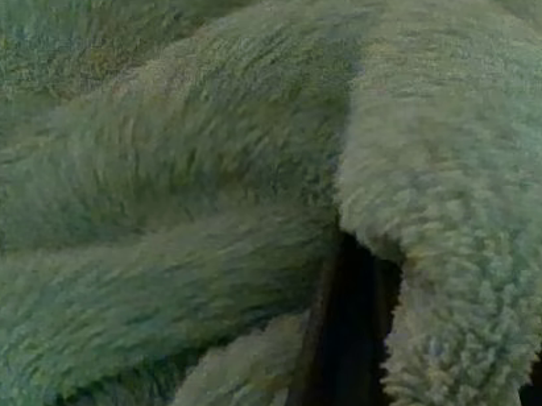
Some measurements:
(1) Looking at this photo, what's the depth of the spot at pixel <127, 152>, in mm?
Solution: 167 mm.
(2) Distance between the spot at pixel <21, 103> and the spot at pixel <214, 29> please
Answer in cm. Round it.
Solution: 5 cm.
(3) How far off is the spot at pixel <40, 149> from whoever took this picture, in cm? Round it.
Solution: 18 cm.
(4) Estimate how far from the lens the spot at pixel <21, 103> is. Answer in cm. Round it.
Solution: 18 cm.
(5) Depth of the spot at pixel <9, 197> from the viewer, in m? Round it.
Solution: 0.18 m.
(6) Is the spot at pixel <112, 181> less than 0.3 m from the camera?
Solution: Yes.
